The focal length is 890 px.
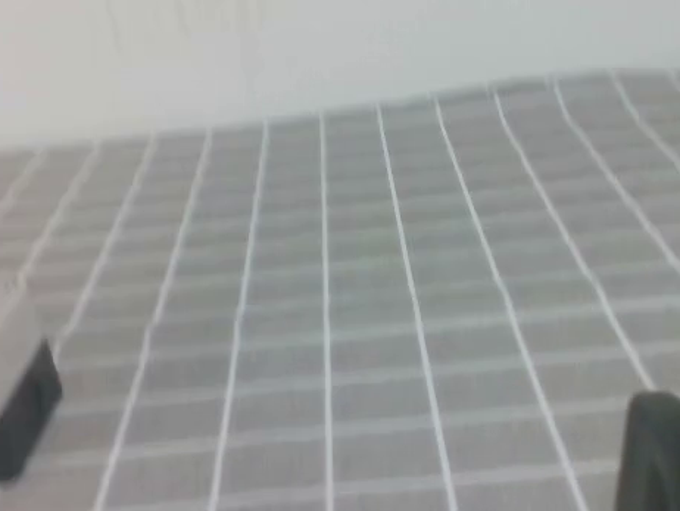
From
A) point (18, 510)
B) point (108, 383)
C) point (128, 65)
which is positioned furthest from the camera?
point (128, 65)

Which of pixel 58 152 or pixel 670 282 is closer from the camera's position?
pixel 670 282

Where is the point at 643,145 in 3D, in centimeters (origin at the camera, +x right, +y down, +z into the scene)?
(21.2, -7.7, 62.7)

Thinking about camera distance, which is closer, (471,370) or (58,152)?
(471,370)

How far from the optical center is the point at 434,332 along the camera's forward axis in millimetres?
450

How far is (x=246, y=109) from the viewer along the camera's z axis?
75.8cm

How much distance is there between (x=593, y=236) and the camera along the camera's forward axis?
0.520 metres

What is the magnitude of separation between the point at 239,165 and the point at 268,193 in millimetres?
63

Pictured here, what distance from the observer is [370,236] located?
1.809 feet

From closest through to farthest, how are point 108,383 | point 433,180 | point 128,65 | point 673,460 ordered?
point 673,460, point 108,383, point 433,180, point 128,65

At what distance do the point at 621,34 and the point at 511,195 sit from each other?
0.245 m

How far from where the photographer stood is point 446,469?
359 mm

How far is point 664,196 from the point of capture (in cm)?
55.5

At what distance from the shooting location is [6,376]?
0.380 meters

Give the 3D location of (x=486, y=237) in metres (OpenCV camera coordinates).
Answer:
(0.088, -0.011, 0.533)

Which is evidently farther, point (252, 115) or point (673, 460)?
point (252, 115)

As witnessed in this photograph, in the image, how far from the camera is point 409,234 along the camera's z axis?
0.548 metres

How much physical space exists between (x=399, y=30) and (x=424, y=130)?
3.64 inches

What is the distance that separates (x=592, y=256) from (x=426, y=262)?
93mm

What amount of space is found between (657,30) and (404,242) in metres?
0.346

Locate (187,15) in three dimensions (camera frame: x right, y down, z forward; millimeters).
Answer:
(-121, -191, 720)

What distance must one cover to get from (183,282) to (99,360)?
0.271 ft

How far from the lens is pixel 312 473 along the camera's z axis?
366 millimetres
